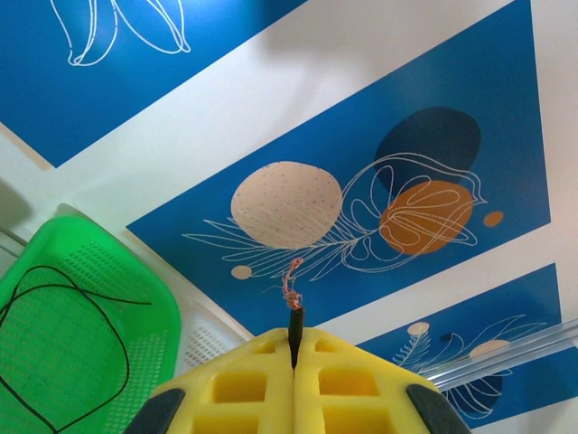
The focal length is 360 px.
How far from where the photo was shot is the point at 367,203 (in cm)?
57.0

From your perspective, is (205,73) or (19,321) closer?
(205,73)

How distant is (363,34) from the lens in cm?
41.5

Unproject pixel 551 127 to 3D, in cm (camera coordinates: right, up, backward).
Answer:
(39.0, 13.3, -52.4)

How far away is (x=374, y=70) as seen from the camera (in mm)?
442

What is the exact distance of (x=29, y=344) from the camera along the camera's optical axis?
0.457 metres

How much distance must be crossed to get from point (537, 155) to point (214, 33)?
51.1 cm

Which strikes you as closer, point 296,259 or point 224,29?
point 224,29

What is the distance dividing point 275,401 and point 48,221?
1.676 ft

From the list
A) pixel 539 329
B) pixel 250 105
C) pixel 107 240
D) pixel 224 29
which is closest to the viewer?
pixel 224 29

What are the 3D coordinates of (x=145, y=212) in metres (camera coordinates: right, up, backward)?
(-0.216, 0.007, -0.532)

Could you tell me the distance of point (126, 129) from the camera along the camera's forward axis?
1.483 ft

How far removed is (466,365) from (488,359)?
2.18 inches

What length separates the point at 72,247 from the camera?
0.522 m

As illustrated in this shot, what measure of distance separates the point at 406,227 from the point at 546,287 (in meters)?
0.417

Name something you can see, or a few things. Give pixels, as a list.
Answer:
- black cable [293, 325]

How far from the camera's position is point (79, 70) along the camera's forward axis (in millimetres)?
403

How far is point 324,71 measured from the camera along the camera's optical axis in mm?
437
